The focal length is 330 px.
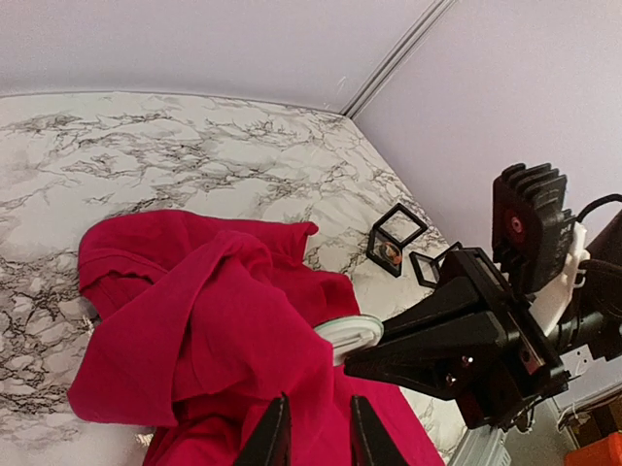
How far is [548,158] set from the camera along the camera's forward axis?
1.901 feet

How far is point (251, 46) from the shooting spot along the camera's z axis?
0.523 metres

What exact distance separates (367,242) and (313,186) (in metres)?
0.130

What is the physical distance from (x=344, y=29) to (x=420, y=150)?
352 mm

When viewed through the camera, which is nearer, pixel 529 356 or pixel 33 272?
pixel 529 356

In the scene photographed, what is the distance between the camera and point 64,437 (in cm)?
16.6

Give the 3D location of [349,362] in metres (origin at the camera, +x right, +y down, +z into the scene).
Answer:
(0.016, 0.061, 0.154)

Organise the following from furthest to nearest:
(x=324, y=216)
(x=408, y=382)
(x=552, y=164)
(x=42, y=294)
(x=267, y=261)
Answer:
(x=552, y=164) → (x=324, y=216) → (x=42, y=294) → (x=267, y=261) → (x=408, y=382)

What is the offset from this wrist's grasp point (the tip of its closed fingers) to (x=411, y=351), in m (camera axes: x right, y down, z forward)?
(0.045, 0.001, 0.055)

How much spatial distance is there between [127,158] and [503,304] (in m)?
0.415

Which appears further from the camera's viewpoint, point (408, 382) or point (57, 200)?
point (57, 200)

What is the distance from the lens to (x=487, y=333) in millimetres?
142

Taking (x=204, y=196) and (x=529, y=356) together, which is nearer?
(x=529, y=356)

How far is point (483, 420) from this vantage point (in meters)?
0.152

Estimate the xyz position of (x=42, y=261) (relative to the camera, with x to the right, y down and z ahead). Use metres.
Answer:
(-0.254, 0.020, 0.230)

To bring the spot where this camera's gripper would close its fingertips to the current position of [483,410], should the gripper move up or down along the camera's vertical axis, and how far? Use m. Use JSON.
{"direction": "down", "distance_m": 0.044}

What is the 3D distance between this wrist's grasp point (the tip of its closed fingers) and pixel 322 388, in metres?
0.043

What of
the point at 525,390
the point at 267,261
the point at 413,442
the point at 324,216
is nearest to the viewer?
the point at 525,390

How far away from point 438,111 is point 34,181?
2.648 ft

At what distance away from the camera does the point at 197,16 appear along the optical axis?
0.412 metres

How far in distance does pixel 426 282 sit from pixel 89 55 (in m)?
0.670

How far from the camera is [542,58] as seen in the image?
0.532m

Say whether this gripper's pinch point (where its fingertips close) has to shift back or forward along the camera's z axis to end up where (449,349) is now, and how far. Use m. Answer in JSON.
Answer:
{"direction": "forward", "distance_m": 0.051}

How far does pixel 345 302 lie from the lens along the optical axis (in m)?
0.400

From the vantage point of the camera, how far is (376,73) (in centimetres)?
78.8

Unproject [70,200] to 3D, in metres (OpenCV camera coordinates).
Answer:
(-0.262, -0.042, 0.280)

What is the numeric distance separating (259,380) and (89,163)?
340mm
